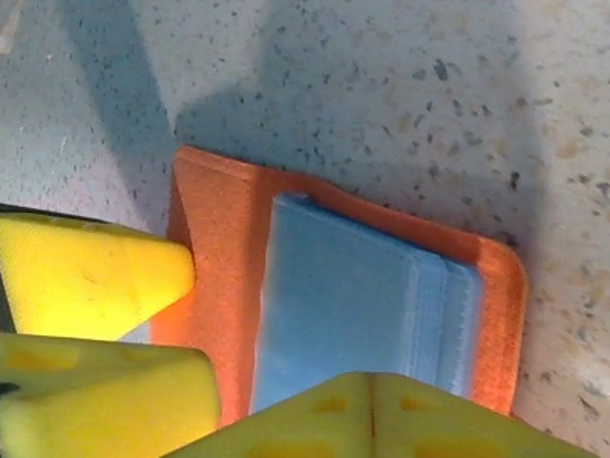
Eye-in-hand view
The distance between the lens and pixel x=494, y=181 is 11.7 centimeters.
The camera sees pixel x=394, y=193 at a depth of 13.8 centimeters.
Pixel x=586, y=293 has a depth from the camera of 10.4 centimeters.
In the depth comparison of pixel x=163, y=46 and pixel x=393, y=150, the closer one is pixel x=393, y=150.
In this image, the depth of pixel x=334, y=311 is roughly 13.3 centimeters.
